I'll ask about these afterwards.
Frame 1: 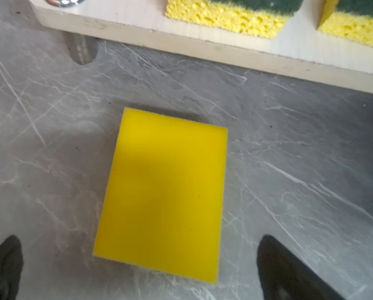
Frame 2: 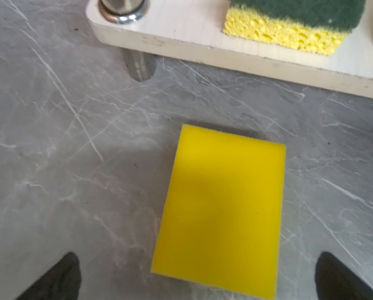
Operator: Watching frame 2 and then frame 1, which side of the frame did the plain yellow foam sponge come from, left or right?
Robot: right
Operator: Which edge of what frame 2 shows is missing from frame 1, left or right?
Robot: left
